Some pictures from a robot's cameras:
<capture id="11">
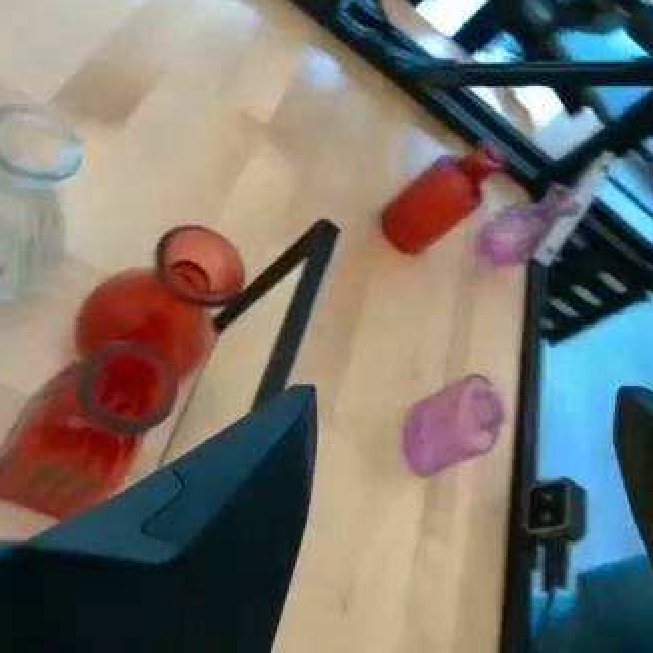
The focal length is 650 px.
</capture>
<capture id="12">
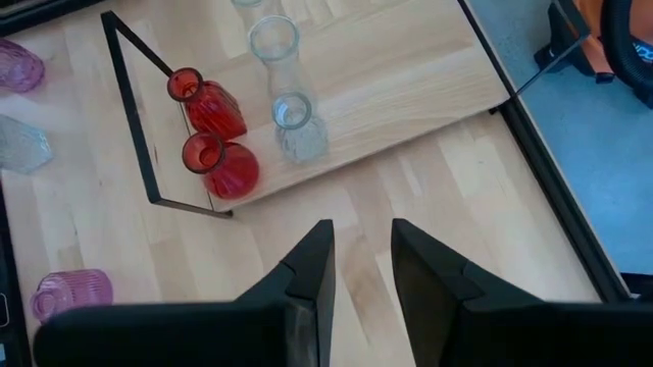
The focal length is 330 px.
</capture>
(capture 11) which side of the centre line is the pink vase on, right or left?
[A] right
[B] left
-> [A]
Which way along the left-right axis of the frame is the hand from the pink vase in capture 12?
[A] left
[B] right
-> [B]
